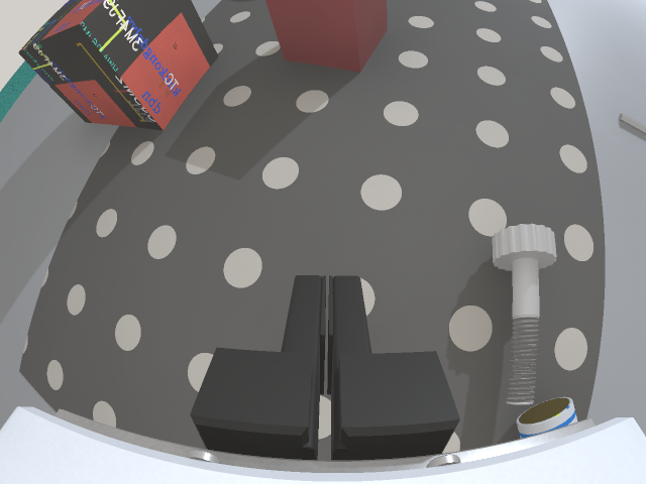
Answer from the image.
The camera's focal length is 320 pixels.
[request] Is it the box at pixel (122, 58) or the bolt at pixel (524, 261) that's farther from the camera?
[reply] Comparing the box at pixel (122, 58) with the bolt at pixel (524, 261), the object at greater depth is the box.
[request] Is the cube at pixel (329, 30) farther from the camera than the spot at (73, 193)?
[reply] no
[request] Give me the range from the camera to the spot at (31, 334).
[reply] The distance from the camera to the spot at (31, 334) is 13 cm.
